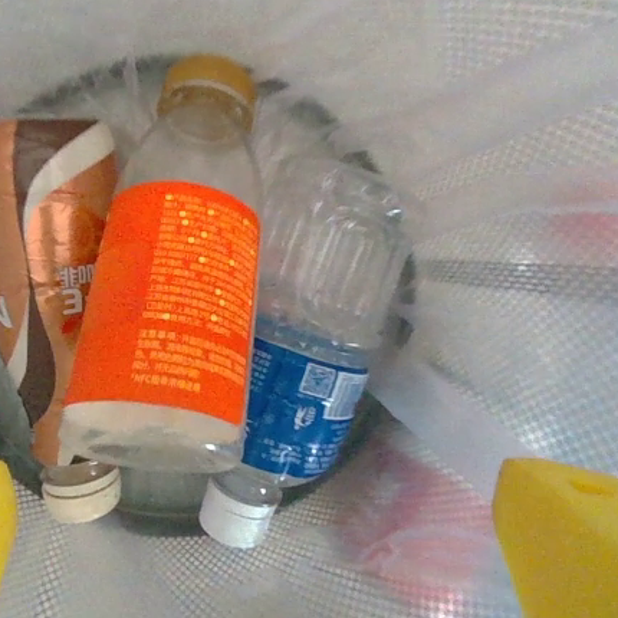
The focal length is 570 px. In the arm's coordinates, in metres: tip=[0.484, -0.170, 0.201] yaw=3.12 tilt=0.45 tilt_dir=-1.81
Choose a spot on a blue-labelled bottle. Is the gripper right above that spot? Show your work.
Blue-labelled bottle: pixel (308, 368)
Where the gripper would land: (224, 391)
Error right in the image: about 0.034 m
Error up in the image: about -0.001 m
Image right, in the arm's axes = (cos(yaw), sin(yaw)) = (cos(3.12), sin(3.12)) = (-1.000, 0.022)
Image up, in the arm's axes = (-sin(yaw), cos(yaw)) = (-0.022, -1.000)
Move = error right * image right + error up * image up = 0.034 * (-1.000, 0.022) + (-0.001) * (-0.022, -1.000) = (-0.034, 0.002) m
Target = tip + move = (0.484, -0.170) + (-0.034, 0.002) = (0.450, -0.168) m
Distance to move = sqrt((-0.034)^2 + 0.002^2) = 0.034 m
Lined up (within 0.02 m)? 0.034 >= 0.02, so no
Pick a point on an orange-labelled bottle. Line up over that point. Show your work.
Orange-labelled bottle: pixel (168, 303)
Where the gripper would land: (224, 391)
Error right in the image: about -0.017 m
Error up in the image: about 0.027 m
Image right, in the arm's axes = (cos(yaw), sin(yaw)) = (cos(3.12), sin(3.12)) = (-1.000, 0.022)
Image up, in the arm's axes = (-sin(yaw), cos(yaw)) = (-0.022, -1.000)
Move = error right * image right + error up * image up = -0.017 * (-1.000, 0.022) + 0.027 * (-0.022, -1.000) = (0.016, -0.027) m
Target = tip + move = (0.484, -0.170) + (0.016, -0.027) = (0.500, -0.197) m
Distance to move = sqrt(0.016^2 + (-0.027)^2) = 0.031 m
Lined up before the move (within 0.02 m)? 0.031 >= 0.02, so no
